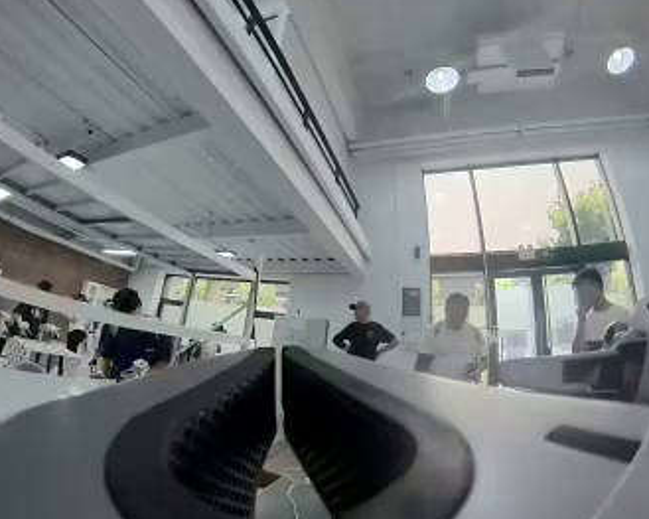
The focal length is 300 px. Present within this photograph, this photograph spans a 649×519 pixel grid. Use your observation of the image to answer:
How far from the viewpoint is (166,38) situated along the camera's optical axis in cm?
99.2

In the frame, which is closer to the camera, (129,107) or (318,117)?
(129,107)

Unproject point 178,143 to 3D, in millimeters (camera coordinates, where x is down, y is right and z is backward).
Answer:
(-828, -1046, -1872)

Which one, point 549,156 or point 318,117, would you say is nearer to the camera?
point 318,117

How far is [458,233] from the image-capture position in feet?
16.911

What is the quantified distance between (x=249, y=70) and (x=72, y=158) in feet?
5.463

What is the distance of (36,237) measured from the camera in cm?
364.3

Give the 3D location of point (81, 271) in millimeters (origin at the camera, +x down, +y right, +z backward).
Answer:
(386, -4488, -4544)

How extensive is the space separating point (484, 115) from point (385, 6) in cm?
274.0

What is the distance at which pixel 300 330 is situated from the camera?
461.0 centimetres

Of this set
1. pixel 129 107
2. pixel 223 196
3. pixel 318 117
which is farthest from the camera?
pixel 318 117

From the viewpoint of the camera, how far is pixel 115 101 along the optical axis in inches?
64.55

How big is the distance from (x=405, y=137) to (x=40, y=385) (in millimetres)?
5877

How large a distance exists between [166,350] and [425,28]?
5.522m

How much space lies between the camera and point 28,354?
94.65 inches

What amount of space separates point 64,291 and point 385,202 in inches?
241.62

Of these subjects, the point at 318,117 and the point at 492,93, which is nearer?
the point at 318,117

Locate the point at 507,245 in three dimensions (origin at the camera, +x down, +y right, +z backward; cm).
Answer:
(-15.6, 319.2, -495.0)

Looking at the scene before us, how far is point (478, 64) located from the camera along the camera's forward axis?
13.817ft

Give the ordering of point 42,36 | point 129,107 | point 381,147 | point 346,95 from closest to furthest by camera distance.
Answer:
point 42,36 < point 129,107 < point 346,95 < point 381,147

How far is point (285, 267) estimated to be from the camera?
532.8 cm

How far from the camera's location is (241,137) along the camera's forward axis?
172.7 cm

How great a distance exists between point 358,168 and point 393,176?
696 millimetres
